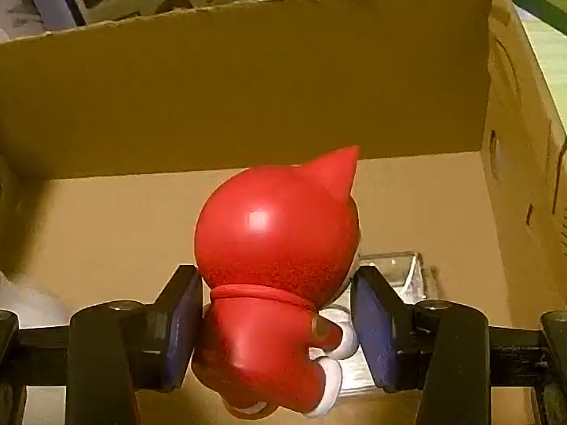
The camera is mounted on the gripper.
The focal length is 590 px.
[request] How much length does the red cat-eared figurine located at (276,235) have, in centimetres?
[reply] 5.6 centimetres
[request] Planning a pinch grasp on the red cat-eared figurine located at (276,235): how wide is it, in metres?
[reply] 0.033 metres
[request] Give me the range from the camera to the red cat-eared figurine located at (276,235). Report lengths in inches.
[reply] 5.0 inches
